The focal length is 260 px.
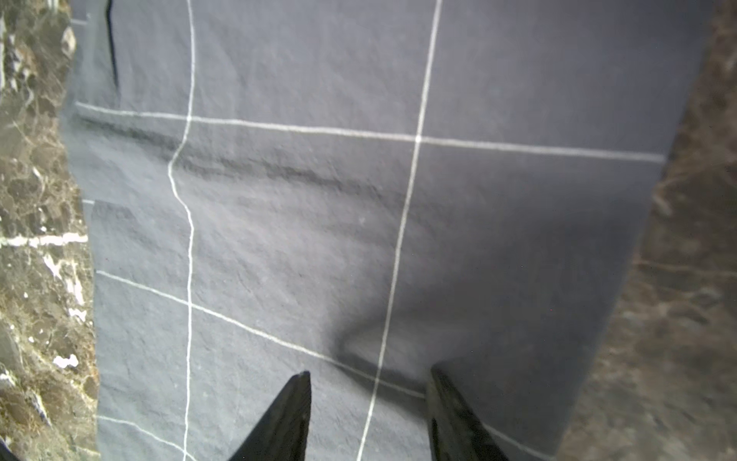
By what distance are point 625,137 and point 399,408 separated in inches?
4.49

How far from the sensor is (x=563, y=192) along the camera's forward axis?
0.251 feet

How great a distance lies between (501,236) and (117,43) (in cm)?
18.8

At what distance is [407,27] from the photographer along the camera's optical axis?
0.269ft

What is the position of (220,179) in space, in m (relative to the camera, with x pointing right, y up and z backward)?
(-0.064, 0.023, -0.114)

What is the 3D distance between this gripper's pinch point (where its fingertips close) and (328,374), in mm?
29

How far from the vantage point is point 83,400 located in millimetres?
191

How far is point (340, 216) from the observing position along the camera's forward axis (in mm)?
101

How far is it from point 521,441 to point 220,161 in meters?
0.156

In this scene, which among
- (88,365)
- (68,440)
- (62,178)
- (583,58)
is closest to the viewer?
(583,58)

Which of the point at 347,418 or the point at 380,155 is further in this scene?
the point at 347,418

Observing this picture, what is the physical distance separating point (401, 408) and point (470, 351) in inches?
1.52

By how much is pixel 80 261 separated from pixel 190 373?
4.08 inches

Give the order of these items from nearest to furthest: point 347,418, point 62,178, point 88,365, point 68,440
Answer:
point 347,418, point 62,178, point 88,365, point 68,440

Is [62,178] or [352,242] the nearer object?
[352,242]

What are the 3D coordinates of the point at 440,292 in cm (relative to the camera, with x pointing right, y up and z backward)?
(2.8, -2.0, -9.4)

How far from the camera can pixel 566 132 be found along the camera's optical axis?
0.074 meters

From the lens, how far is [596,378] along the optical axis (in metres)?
0.081

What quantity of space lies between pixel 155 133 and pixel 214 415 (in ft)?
0.462

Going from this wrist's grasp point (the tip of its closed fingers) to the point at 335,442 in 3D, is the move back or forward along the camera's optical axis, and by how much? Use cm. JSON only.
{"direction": "forward", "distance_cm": 2.6}

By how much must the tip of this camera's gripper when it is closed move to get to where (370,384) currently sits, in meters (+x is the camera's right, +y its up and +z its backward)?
(0.002, -0.009, -0.015)

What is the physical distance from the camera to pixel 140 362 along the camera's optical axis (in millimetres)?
162

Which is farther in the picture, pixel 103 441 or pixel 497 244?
pixel 103 441

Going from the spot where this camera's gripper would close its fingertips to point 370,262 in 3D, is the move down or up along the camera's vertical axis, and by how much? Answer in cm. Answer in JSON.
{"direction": "up", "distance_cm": 4.1}

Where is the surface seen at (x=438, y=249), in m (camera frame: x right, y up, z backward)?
(0.026, -0.005, -0.092)

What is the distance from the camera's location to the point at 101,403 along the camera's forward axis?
18.3 centimetres

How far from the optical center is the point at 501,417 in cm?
9.3
